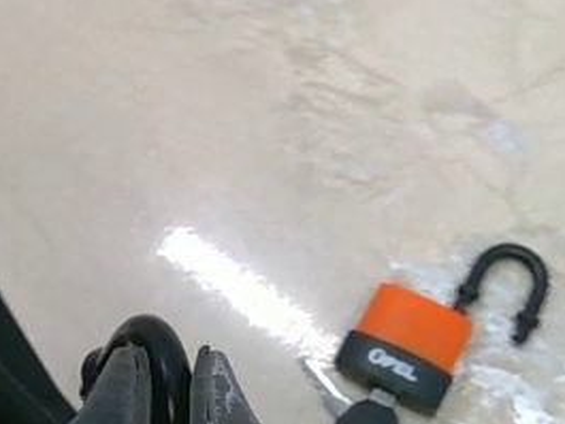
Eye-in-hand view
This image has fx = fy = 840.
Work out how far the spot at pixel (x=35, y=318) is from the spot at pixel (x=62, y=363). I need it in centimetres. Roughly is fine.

around 3 cm

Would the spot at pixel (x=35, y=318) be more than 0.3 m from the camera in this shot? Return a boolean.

true

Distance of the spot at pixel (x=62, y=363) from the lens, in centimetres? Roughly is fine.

around 39 cm

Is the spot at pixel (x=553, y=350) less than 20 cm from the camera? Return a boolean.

false

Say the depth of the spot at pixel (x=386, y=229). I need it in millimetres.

around 387 mm

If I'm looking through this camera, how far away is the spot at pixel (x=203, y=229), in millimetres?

around 402 mm

